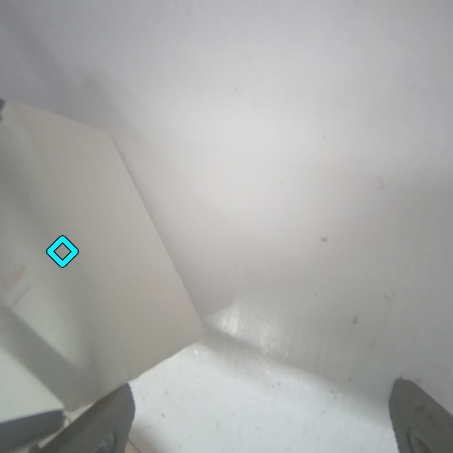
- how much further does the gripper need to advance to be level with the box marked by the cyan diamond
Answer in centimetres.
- 1.1 cm
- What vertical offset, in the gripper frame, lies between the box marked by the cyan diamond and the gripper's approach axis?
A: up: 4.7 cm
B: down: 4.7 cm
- A
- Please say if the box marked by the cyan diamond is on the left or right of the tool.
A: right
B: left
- B
